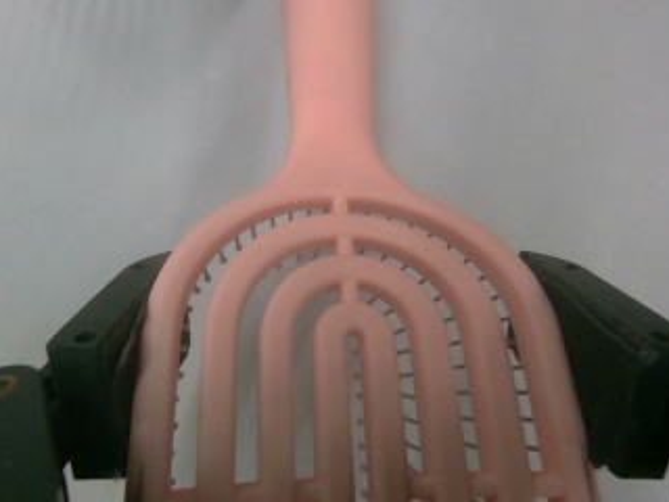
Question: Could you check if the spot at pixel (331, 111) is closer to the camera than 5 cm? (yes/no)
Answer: No

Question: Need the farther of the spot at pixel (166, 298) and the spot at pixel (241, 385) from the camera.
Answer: The spot at pixel (241, 385)

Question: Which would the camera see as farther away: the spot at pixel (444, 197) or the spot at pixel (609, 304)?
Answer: The spot at pixel (444, 197)

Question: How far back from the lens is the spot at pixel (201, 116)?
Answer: 15.2 cm

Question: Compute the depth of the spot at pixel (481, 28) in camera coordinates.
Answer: 17.0 cm

